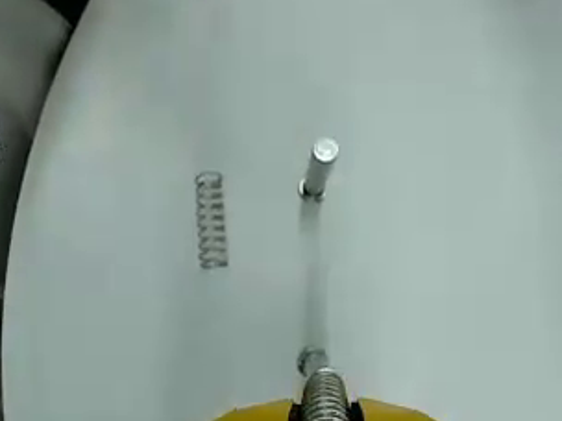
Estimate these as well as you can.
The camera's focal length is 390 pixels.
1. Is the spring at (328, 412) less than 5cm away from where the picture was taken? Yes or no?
No.
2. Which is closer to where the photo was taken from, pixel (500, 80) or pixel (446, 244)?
Pixel (446, 244) sits closer.
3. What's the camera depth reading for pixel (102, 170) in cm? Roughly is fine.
23cm or so.
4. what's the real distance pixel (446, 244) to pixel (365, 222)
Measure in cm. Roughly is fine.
roughly 5cm
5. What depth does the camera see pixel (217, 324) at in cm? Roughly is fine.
Around 20cm.
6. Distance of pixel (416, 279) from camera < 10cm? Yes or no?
No.
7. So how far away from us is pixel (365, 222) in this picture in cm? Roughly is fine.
About 22cm from the camera.
